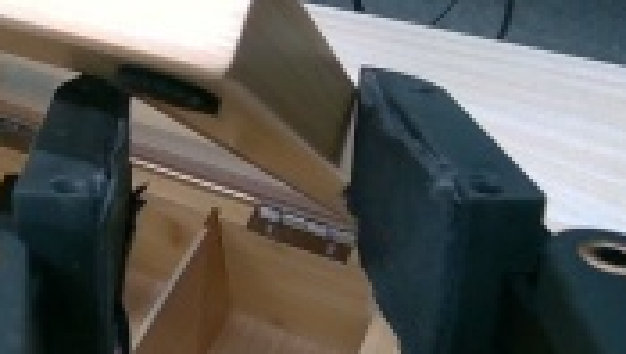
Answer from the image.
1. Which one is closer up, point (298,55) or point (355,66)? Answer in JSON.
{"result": "point (298,55)"}
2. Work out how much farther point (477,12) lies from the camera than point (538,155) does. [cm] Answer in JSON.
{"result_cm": 106.4}
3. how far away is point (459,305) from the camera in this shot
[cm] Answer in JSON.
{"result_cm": 8.0}
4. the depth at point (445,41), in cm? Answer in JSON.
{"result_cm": 47.4}
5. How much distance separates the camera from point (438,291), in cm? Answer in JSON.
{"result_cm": 8.0}
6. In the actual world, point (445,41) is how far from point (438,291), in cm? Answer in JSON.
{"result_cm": 40.9}
